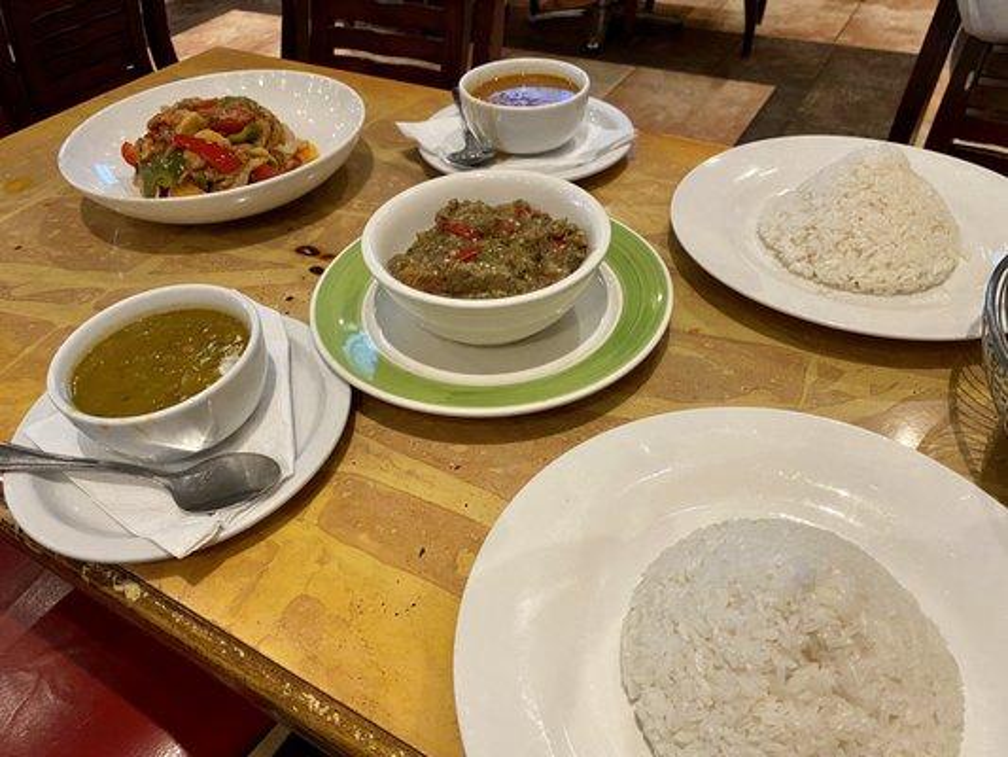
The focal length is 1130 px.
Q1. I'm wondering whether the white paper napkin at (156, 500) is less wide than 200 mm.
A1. Yes.

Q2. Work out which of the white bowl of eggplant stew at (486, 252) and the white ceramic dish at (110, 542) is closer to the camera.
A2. white ceramic dish

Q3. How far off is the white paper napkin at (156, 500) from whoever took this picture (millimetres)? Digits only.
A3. 580

